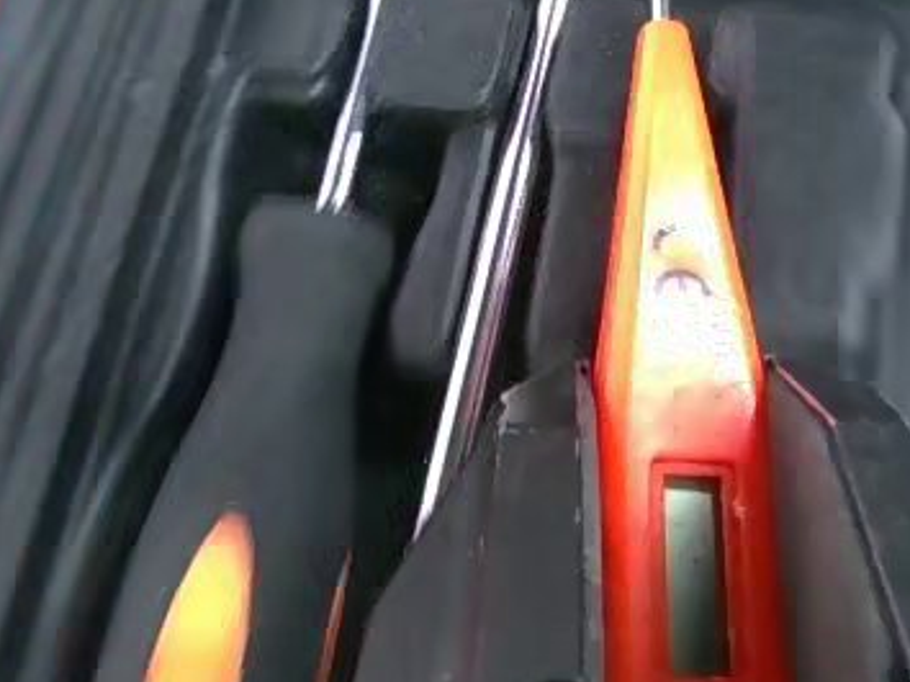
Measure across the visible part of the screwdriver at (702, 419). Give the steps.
True size ≈ 1.4 cm
Edges: (600, 421), (765, 418)
Size in the image = √((765 − 600)² + (421 − 418)²) = 165 px
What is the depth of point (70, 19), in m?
0.121
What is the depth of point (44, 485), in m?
0.103
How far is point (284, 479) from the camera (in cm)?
10.6
